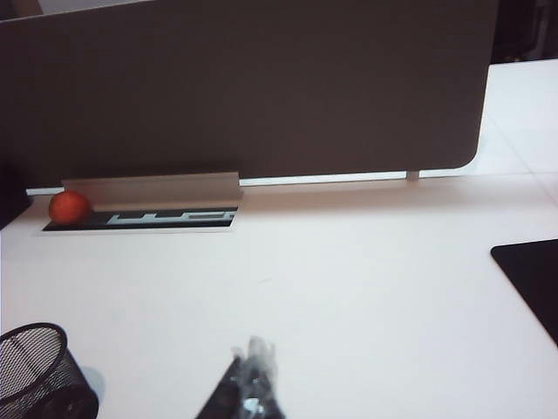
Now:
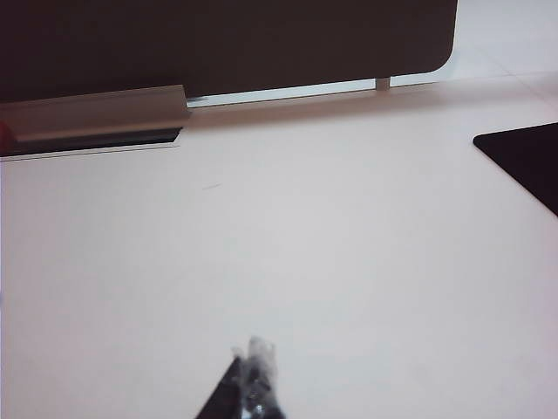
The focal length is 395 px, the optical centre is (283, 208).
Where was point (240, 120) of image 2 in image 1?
[285, 205]
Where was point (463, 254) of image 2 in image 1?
[475, 374]
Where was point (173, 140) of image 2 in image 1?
[228, 223]
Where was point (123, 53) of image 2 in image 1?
[188, 143]
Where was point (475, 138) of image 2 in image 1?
[492, 249]
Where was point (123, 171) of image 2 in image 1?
[189, 255]
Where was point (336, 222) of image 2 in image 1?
[371, 329]
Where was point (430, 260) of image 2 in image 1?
[447, 377]
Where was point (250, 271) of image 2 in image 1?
[301, 374]
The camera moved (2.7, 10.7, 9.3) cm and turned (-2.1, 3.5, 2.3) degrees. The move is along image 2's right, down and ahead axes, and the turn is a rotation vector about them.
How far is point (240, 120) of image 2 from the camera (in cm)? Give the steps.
Match in image 1: (285, 205)
Lens distortion: small
Without the rotation = (285, 205) rotated by (2.1, -3.5, -2.3) degrees = (260, 191)
Disparity in y = 191 - 120 = 71 px
Pixels from centre = 191 - 208 = -17 px
Depth = (focal length · move down - pixels from centre · move ahead) / disparity = (395 · 10.7 - (-17) · 9.3) / 71 = (4226.5 - (-158.1)) / 71 = 4384.6 / 71 = 61.8 cm
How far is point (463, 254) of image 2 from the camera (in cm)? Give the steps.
Match in image 1: (475, 374)
Lens distortion: small
Without the rotation = (475, 374) rotated by (2.1, -3.5, -2.3) degrees = (449, 346)
Disparity in y = 346 - 254 = 92 px
Pixels from centre = 346 - 208 = 138 px
Depth = (focal length · move down - pixels from centre · move ahead) / disparity = (395 · 10.7 - 138 · 9.3) / 92 = (4226.5 - 1283.4) / 92 = 2943.1 / 92 = 32.0 cm
